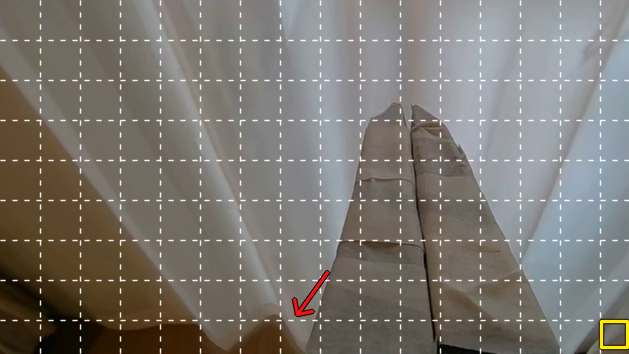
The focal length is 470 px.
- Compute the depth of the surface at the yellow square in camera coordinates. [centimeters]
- About 82.7 cm from the camera.
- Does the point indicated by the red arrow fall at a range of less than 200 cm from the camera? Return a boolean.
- True
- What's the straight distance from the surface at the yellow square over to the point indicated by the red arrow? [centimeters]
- Straight line: 66.3 cm.
